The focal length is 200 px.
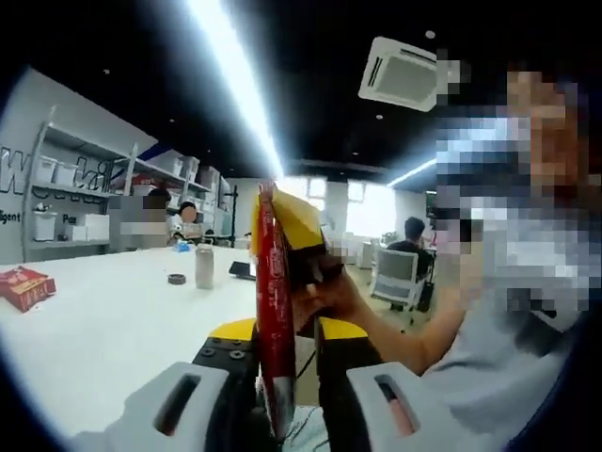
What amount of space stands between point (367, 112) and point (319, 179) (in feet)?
10.115

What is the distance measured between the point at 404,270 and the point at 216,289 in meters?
1.798

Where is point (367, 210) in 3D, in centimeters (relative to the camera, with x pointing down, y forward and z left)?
(-47.4, 519.2, -198.9)

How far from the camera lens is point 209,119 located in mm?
2673

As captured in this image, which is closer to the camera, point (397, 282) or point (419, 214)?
point (397, 282)

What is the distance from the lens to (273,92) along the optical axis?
84.15 inches

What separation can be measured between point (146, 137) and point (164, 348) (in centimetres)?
391.2

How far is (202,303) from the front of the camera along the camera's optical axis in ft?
1.765

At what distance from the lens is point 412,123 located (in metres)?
2.315

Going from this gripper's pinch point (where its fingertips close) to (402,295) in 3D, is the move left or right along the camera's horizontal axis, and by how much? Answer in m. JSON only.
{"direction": "right", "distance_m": 1.164}

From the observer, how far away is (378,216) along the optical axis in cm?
514.7

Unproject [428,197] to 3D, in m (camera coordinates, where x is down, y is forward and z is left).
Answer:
(-0.407, 2.204, -1.789)

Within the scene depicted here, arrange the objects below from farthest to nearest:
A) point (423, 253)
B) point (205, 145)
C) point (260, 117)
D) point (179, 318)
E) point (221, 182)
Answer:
point (205, 145)
point (260, 117)
point (221, 182)
point (423, 253)
point (179, 318)

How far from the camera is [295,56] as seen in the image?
147.5 centimetres

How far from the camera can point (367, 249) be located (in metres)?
4.745

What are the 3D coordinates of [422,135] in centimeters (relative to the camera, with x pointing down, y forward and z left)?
(-153.0, 252.7, -212.1)

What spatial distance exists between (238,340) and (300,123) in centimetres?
331.0

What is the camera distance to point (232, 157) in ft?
14.400

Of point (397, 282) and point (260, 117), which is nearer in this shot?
point (397, 282)

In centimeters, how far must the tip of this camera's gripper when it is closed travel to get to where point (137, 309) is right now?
53.4

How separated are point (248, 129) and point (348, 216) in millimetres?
3381

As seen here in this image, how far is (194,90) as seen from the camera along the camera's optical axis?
190.2cm

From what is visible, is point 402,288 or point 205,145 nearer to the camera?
point 402,288

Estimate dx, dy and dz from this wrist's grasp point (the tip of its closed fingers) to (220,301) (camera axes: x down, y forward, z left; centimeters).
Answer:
(18.7, 45.5, 23.5)

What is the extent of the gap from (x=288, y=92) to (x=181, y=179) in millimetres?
2434

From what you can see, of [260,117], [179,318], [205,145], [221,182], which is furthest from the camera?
[205,145]

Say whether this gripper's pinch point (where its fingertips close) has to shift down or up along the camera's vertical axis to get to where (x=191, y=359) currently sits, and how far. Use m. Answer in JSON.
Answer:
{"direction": "down", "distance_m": 0.190}
